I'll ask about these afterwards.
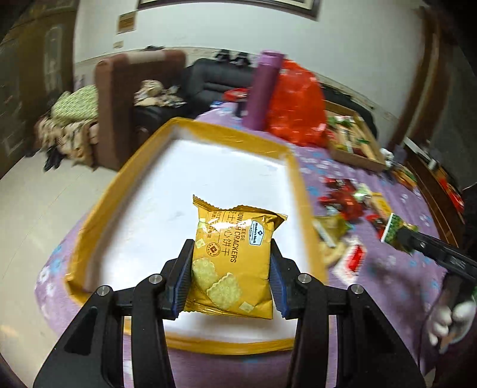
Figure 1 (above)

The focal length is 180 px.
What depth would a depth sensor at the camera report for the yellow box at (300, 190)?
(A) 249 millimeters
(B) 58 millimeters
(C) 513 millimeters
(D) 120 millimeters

(A) 249 millimeters

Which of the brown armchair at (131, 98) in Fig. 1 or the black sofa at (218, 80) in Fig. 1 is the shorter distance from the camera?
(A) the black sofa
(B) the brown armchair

(B) the brown armchair

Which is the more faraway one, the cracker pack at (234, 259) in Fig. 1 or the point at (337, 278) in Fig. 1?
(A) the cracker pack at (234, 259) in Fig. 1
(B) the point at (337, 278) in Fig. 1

(B) the point at (337, 278) in Fig. 1

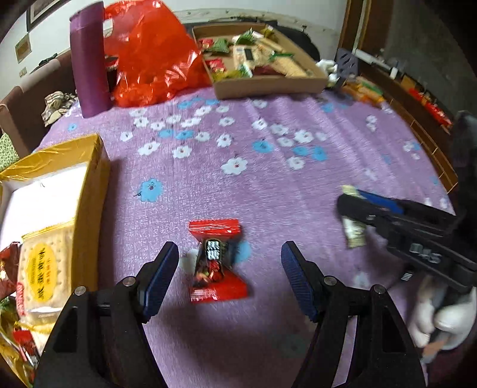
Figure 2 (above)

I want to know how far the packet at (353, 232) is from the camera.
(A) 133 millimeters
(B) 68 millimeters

(A) 133 millimeters

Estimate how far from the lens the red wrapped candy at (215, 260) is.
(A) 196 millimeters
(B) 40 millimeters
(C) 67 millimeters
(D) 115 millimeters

(D) 115 millimeters

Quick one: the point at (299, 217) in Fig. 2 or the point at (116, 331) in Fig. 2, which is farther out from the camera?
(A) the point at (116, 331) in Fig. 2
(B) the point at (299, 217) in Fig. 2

(B) the point at (299, 217) in Fig. 2

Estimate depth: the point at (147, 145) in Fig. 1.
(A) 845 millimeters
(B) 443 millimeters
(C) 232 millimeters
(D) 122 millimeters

(C) 232 millimeters

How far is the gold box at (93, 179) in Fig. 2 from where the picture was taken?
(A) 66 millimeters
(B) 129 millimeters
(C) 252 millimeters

(B) 129 millimeters

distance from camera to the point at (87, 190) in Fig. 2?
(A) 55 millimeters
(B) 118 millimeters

(B) 118 millimeters

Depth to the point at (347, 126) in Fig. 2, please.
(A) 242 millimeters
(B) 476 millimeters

(A) 242 millimeters

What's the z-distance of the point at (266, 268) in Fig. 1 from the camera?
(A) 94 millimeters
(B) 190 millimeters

(A) 94 millimeters

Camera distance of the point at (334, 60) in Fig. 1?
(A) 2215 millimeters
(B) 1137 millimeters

(B) 1137 millimeters

